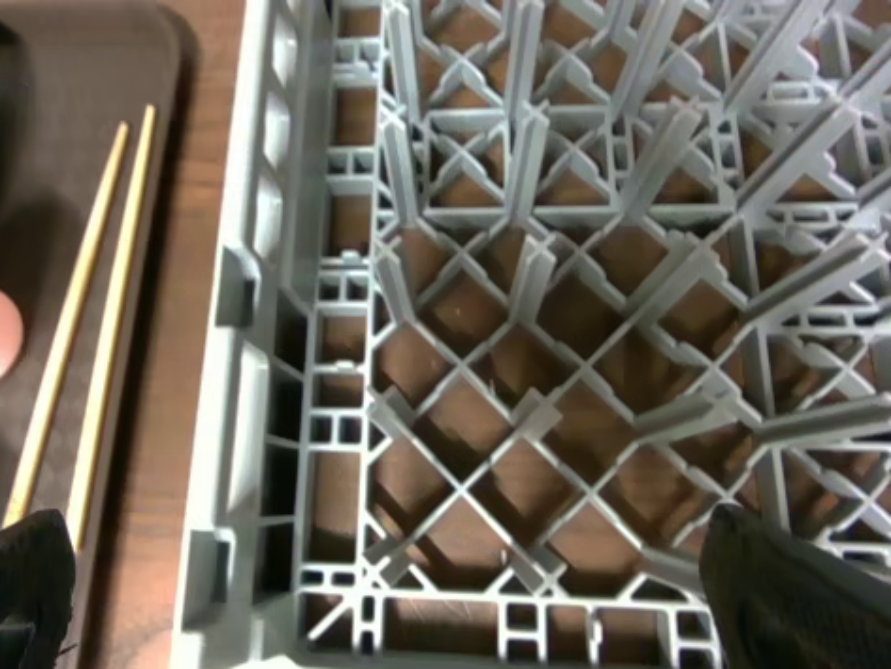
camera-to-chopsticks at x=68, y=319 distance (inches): 12.3
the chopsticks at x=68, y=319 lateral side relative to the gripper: left
